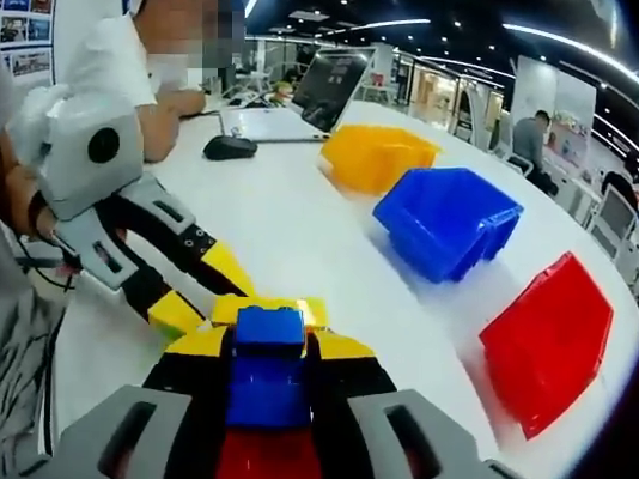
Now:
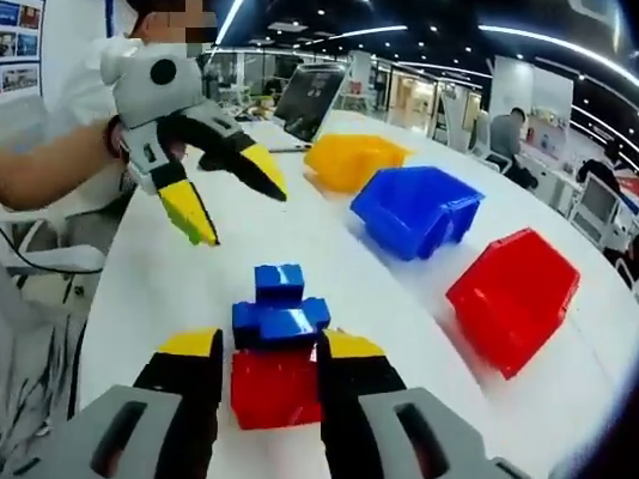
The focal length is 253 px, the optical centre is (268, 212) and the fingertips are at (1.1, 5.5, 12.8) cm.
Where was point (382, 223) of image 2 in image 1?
[409, 234]
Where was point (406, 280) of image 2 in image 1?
[433, 307]
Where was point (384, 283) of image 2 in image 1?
[408, 307]
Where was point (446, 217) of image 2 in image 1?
[487, 235]
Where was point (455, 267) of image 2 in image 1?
[487, 292]
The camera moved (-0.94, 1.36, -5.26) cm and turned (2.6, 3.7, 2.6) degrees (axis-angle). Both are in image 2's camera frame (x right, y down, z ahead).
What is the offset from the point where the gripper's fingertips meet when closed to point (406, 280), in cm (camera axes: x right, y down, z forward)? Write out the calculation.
Same point in image 1: (433, 307)
Lens distortion: too large to triangulate
Depth by eye ≈ 24.0 cm
Right of the camera ≈ 15.1 cm
Down from the camera ≈ 7.5 cm
From the fingertips = (right, down, depth) − fingertips = (15.1, 7.5, 24.0) − (1.1, 5.5, 12.8) = (14.0, 2.0, 11.2) cm
Between the fingers? no
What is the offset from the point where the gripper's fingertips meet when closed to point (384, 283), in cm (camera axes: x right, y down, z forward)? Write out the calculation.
Same point in image 1: (408, 307)
Lens distortion: too large to triangulate
Depth by eye ≈ 23.9 cm
Right of the camera ≈ 12.2 cm
Down from the camera ≈ 7.5 cm
From the fingertips = (right, down, depth) − fingertips = (12.2, 7.5, 23.9) − (1.1, 5.5, 12.8) = (11.1, 2.0, 11.1) cm
Between the fingers? no
